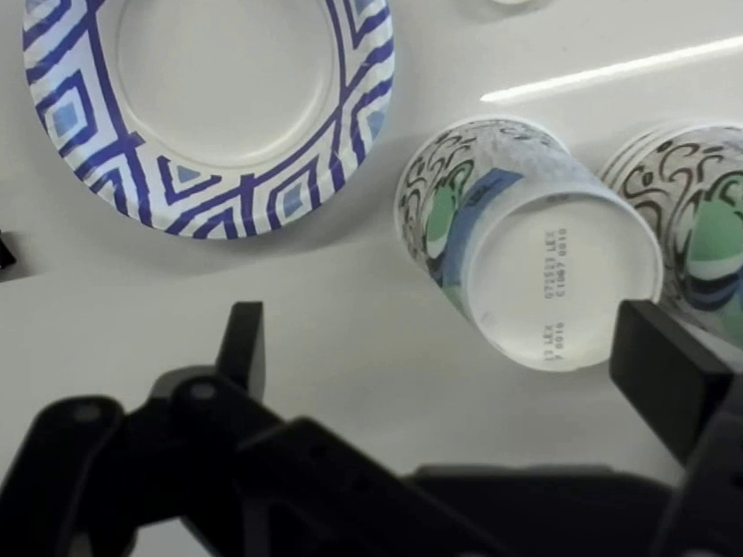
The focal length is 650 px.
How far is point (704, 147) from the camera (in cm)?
26.0
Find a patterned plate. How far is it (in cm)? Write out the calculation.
Pixel: (211, 37)
Edges: (27, 77), (391, 77)
Size in the image = 391 - 27 = 364 px
Physical size ~ 14.9 cm
Depth = focal length * physical size / size in the image = 650 * 14.9 / 364 = 26.6 cm
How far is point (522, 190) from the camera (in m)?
0.20
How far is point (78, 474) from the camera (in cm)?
9.3
